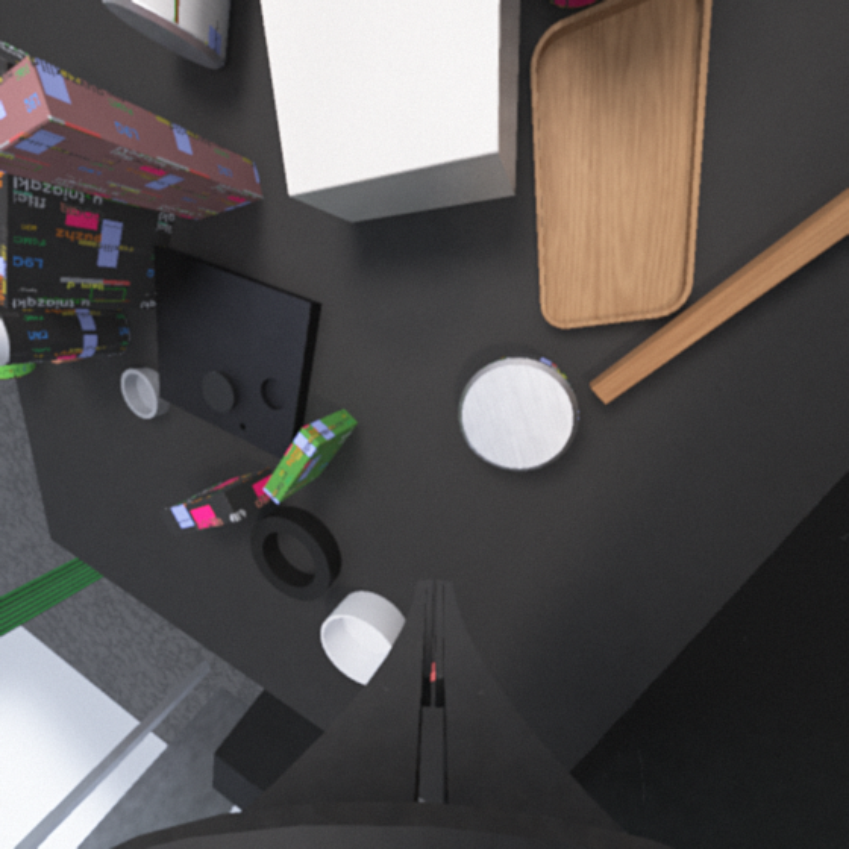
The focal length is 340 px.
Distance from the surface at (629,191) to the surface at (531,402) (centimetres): 14.1cm
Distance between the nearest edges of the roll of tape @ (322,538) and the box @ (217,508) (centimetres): 1.8cm
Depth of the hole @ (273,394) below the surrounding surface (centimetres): 0.7cm
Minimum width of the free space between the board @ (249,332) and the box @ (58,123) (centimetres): 3.4cm
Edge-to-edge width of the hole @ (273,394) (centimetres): 3.3cm
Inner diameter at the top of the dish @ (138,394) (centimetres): 5.2cm
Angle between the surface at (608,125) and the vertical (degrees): 90 deg
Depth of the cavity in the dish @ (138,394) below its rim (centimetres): 1.4cm
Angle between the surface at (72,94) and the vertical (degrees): 0 deg
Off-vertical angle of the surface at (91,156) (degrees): 0 deg
